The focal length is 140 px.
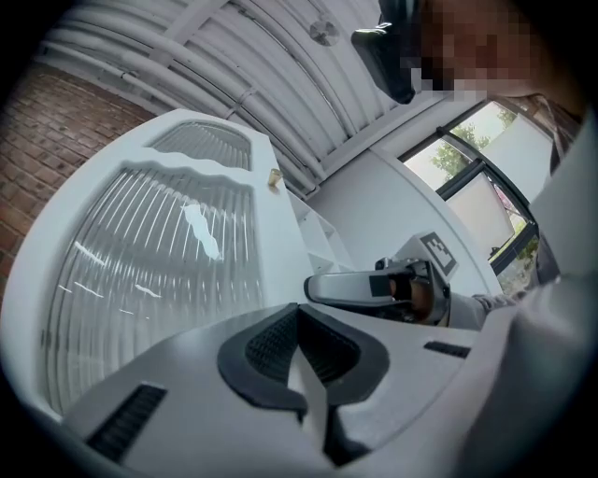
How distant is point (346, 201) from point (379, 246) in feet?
1.93

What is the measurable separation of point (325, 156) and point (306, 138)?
350 millimetres

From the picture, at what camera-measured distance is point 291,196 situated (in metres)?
0.65

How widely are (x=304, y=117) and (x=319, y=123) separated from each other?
7.29 inches

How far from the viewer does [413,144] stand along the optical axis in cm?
128.0

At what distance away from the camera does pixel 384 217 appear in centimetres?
109.9

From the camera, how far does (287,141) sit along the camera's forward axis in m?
0.96

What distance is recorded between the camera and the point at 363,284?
4.40 inches

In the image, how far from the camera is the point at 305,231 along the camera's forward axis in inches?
29.04

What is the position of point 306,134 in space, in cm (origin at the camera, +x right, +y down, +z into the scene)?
(7.9, -110.8, 131.5)

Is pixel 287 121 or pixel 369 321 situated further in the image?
pixel 287 121

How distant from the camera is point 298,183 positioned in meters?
1.37

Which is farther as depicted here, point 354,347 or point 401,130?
point 401,130

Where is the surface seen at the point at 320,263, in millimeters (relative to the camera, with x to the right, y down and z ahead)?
(88, 102, 548)

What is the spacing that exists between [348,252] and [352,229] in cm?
22.4

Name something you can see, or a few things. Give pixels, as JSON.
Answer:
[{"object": "ribbed glass panel", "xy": [150, 279]}]

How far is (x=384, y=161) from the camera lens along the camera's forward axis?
1230 mm

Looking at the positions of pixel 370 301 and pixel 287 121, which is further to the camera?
pixel 287 121
